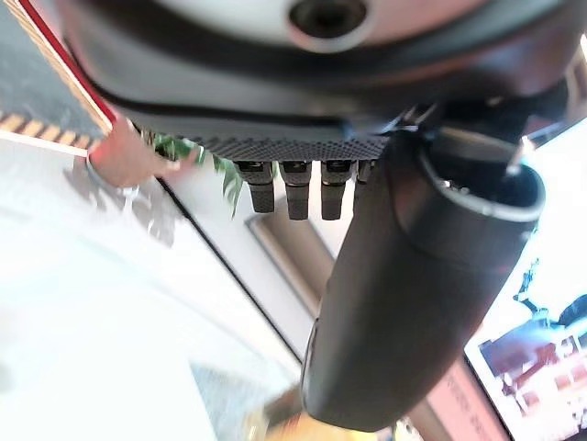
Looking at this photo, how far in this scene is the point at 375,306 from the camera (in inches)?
2.54

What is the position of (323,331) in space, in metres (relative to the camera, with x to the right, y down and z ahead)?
(0.005, 0.031, 0.086)

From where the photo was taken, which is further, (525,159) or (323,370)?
(323,370)

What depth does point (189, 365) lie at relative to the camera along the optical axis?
1.380 feet

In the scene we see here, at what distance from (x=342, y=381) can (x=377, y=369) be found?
0.040ft

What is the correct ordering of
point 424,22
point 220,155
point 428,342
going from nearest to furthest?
point 424,22, point 428,342, point 220,155

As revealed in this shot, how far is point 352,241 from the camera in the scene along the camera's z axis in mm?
71

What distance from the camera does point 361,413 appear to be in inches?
3.43

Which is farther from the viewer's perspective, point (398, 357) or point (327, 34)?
point (398, 357)

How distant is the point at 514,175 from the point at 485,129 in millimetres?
12

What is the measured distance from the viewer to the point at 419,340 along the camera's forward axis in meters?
0.07

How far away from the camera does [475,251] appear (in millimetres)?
52

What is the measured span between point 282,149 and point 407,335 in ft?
0.20

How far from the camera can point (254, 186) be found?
0.15 meters

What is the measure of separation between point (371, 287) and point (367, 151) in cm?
3.8

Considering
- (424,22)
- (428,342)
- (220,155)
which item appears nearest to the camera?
(424,22)

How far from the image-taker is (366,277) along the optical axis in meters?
0.06

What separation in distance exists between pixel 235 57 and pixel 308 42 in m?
0.01

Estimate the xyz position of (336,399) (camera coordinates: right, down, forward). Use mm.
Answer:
(9, 52, 86)

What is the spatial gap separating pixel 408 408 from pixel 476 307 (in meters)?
0.04

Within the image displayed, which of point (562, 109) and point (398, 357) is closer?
point (562, 109)

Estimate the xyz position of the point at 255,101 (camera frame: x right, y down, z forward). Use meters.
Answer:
(-0.010, -0.025, 0.054)

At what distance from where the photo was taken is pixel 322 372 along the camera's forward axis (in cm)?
8.6
